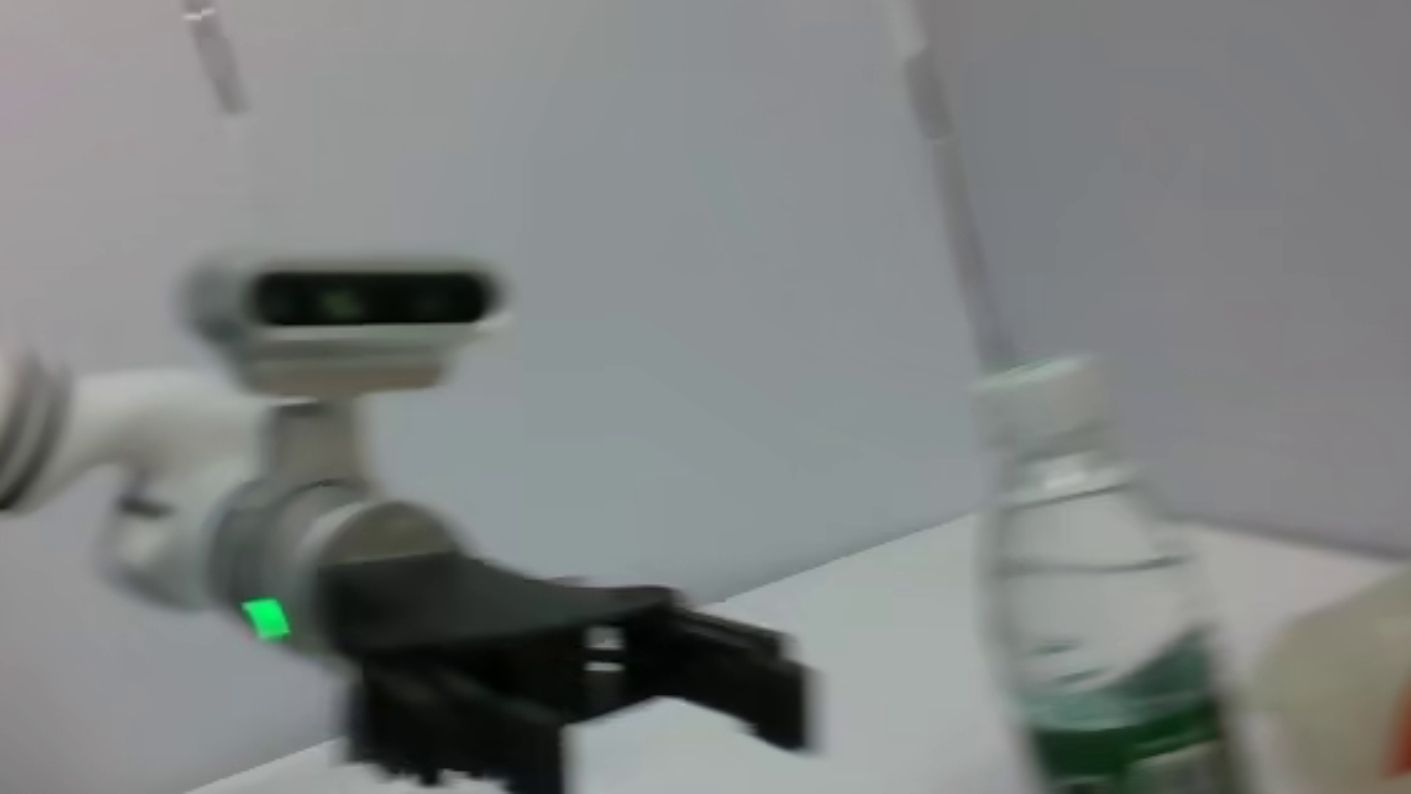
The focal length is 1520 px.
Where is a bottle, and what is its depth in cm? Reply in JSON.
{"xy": [1099, 628], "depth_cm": 41.3}
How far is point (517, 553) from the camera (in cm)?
93.2
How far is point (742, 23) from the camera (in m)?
0.93
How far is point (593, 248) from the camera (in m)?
0.92
